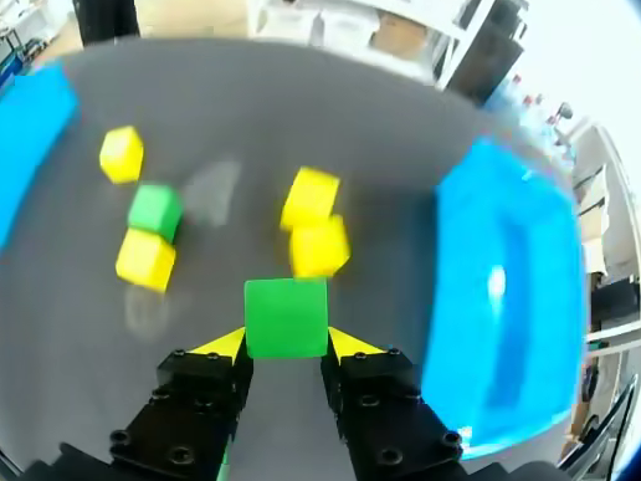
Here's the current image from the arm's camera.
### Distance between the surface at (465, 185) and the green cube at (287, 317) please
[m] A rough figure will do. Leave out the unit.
0.17

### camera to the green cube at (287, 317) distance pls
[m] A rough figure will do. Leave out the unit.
0.11

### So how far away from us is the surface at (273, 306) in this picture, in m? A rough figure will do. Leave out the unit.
0.11

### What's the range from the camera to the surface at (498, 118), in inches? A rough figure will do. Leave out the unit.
12

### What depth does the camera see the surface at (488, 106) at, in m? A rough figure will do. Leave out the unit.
1.28

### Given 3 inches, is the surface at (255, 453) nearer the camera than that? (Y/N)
N

